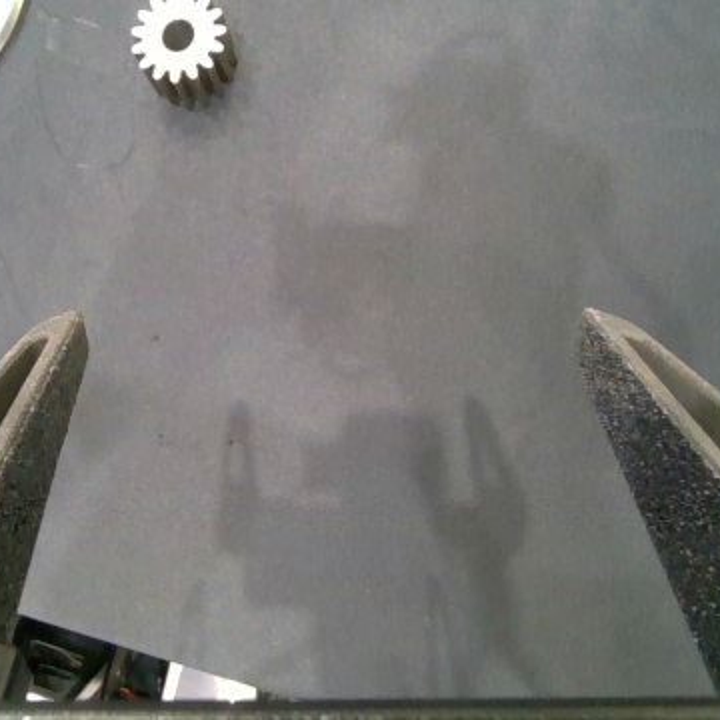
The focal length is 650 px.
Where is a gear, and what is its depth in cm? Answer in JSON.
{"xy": [185, 49], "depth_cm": 28.6}
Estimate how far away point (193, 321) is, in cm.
29.6
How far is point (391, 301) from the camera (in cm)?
28.4
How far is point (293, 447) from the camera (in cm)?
28.7
